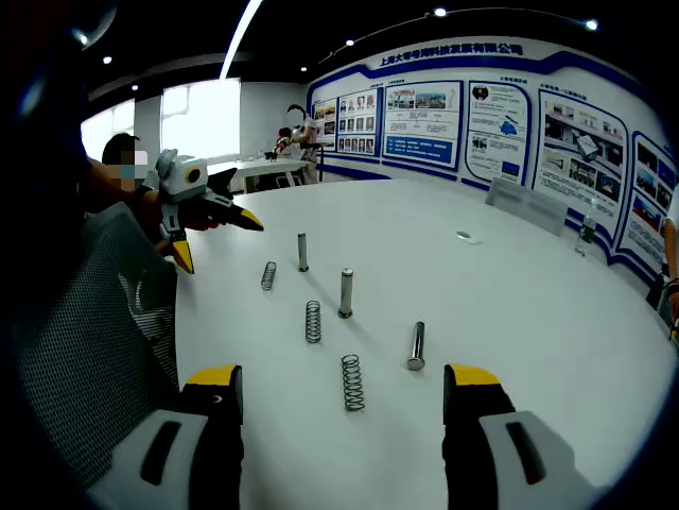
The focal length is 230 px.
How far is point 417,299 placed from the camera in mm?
283

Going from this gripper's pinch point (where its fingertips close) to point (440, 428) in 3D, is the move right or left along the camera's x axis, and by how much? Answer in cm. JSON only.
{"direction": "right", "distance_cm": 7.4}

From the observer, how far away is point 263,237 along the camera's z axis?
1.426ft

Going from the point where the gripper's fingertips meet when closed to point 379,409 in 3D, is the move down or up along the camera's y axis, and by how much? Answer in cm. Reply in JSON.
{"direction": "down", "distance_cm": 5.8}

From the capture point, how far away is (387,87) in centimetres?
227.4

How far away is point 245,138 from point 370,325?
4.52 m

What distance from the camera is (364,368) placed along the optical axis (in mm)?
190

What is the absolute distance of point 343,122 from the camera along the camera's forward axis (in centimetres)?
322.3

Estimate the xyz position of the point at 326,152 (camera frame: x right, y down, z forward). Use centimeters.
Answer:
(-33.1, -206.1, 386.6)

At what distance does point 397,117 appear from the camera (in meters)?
2.36

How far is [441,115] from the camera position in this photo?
1870mm

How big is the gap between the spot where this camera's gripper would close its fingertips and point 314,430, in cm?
7.2

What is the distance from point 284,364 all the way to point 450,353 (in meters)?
0.17

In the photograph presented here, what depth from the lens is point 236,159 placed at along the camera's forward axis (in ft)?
11.47

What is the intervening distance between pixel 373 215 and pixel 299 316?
0.40 metres

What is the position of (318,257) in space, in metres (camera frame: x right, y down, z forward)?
(-0.041, -0.007, 0.370)

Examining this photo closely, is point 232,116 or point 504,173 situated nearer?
point 504,173

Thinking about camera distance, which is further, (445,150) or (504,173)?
(445,150)

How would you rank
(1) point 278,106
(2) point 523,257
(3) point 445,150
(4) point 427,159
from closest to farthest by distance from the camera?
(2) point 523,257 < (3) point 445,150 < (4) point 427,159 < (1) point 278,106

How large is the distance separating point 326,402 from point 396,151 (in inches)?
116.54

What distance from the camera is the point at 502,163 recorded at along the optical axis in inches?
61.22

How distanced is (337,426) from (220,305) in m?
0.20

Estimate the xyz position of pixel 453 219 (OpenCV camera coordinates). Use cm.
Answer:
(33.2, -12.8, 61.3)

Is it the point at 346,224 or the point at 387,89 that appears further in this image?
the point at 387,89

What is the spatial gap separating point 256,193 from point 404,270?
682 millimetres

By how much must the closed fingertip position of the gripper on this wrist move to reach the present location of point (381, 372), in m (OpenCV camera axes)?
(0.030, 0.040, 0.061)

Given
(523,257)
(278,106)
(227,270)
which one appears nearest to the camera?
(227,270)
